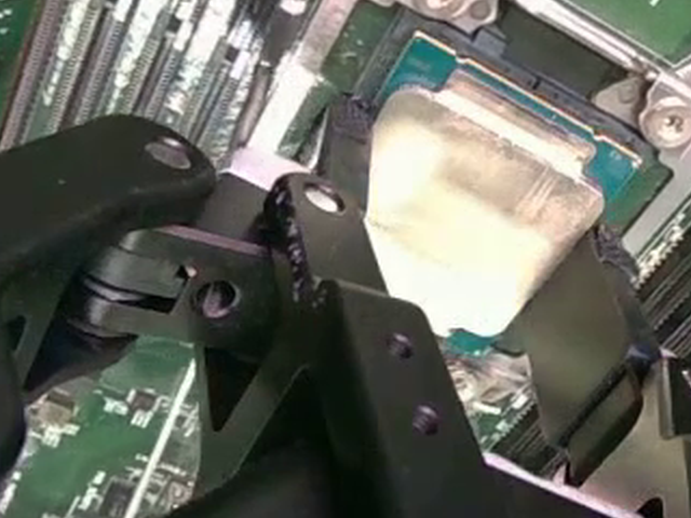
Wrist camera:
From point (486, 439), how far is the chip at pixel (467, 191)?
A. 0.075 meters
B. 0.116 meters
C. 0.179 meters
A. 0.075 meters
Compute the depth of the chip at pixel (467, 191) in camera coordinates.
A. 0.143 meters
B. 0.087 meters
A. 0.143 meters
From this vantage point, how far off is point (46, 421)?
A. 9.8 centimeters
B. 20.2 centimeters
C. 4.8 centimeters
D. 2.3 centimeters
B. 20.2 centimeters
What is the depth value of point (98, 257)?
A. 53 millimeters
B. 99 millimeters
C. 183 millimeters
B. 99 millimeters
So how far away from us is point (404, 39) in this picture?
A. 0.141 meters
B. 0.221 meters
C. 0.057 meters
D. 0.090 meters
A. 0.141 meters
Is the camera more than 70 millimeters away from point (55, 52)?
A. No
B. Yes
B. Yes
